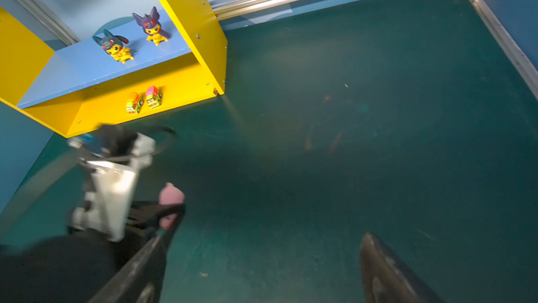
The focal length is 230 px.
How close are the fingertips to the small pink soft-plastic pig at (x=171, y=196), distance-wise, in centimeters? A rough figure will do. Reply in plain English.
The gap between the jaw tips and the small pink soft-plastic pig at (x=171, y=196) is about 21 cm.
